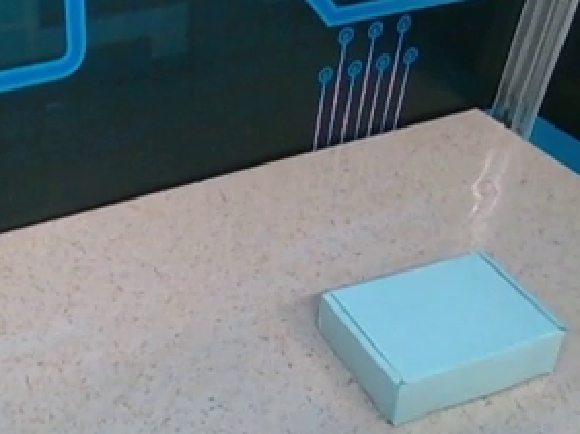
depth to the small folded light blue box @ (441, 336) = 0.615 metres
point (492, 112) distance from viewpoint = 1.016 metres
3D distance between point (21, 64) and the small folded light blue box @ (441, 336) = 0.393 metres
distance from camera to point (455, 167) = 0.891 metres
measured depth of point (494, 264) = 0.692 metres
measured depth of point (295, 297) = 0.692 metres
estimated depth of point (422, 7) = 0.865 metres
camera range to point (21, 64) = 0.637 metres
